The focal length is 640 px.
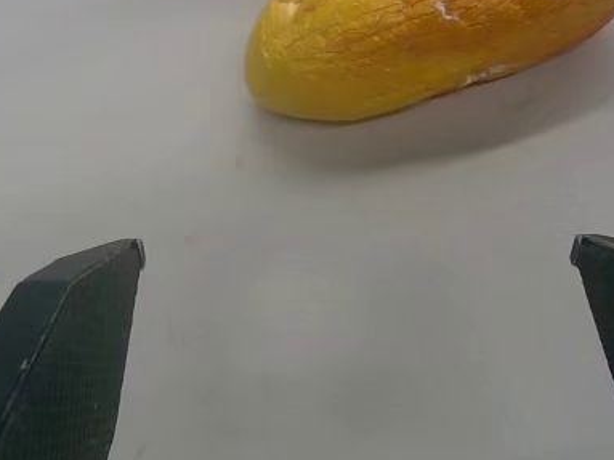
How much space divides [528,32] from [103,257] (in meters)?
0.13

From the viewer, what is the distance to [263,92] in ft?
0.62

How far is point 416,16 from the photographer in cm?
16.2

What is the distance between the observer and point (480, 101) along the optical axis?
19.2cm

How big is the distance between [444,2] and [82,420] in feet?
0.44

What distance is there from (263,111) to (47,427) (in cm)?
15.7

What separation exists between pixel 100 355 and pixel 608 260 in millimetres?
73

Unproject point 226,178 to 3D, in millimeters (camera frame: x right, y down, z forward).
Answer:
(-25, -16, 198)

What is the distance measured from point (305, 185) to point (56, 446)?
0.433ft

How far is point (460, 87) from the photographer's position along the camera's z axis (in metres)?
0.19

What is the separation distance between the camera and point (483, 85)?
0.635 ft

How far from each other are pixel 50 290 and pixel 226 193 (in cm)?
12.4

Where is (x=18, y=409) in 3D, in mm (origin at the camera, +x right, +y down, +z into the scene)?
(-28, 17, 60)

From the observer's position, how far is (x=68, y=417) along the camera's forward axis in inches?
2.74

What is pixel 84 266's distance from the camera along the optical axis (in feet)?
0.26

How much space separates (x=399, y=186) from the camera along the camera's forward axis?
184mm

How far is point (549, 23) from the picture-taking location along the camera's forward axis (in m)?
0.16

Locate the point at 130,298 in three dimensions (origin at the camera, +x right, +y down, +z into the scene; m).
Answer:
(-0.027, 0.011, 0.097)
